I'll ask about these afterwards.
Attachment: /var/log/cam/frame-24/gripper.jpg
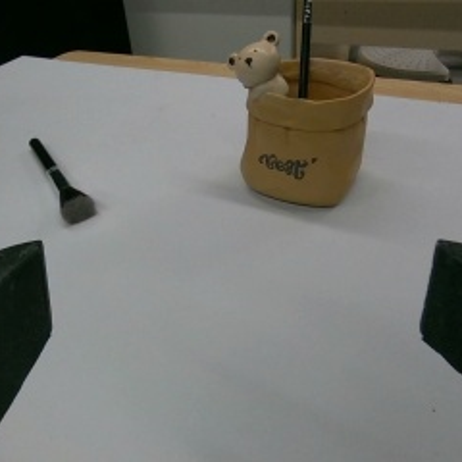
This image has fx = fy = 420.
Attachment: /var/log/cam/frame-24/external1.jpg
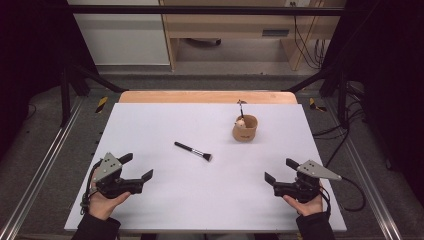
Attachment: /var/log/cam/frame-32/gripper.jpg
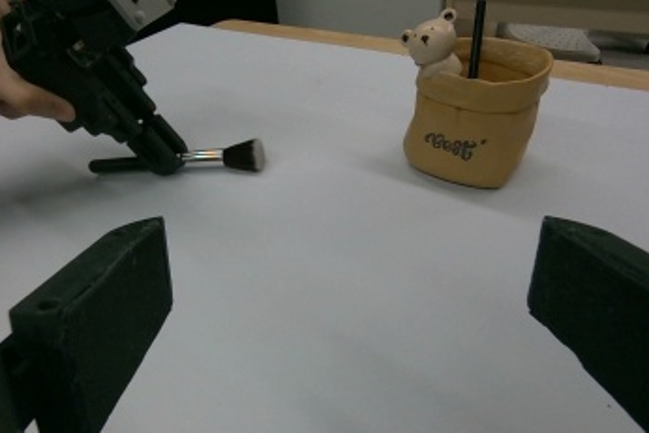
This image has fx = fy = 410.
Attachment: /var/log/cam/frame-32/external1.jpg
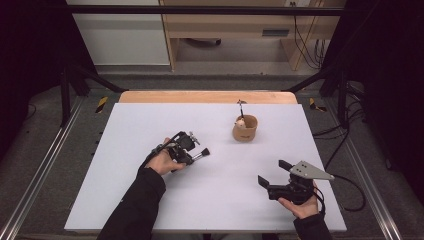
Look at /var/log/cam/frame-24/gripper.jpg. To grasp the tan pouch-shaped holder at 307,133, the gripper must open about 7.2 centimetres.
